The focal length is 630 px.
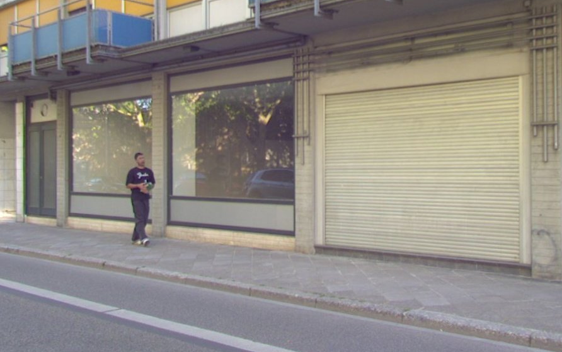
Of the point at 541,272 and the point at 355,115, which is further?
the point at 355,115

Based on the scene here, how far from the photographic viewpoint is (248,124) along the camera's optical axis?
67.5 ft

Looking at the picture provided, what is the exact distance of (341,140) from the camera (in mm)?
10155

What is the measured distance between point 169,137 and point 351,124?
4.66 m

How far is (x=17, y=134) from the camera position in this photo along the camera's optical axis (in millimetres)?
17343

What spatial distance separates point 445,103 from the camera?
8.93 meters

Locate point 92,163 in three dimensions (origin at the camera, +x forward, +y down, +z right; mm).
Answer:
(16297, -306, -4887)

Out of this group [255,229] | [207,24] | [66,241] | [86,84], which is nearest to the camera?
[255,229]

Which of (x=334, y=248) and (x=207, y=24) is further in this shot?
(x=207, y=24)

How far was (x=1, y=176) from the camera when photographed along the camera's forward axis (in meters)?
18.6

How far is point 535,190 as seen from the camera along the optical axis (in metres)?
8.03

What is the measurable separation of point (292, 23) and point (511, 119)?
3478 millimetres

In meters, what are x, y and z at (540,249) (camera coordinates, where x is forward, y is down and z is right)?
(8.00, 0.91, 3.30)

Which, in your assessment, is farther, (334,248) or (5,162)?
(5,162)

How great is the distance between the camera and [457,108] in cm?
878

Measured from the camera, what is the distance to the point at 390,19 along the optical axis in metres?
9.31

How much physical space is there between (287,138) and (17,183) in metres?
8.96

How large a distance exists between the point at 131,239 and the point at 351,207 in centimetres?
444

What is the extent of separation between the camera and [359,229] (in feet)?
32.6

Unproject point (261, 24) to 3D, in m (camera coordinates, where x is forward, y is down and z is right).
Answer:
(9.24, -2.17, -0.29)

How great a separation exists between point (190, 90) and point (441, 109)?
219 inches

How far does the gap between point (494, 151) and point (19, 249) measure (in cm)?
929

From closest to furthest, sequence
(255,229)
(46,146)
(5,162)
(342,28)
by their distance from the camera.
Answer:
1. (342,28)
2. (255,229)
3. (46,146)
4. (5,162)
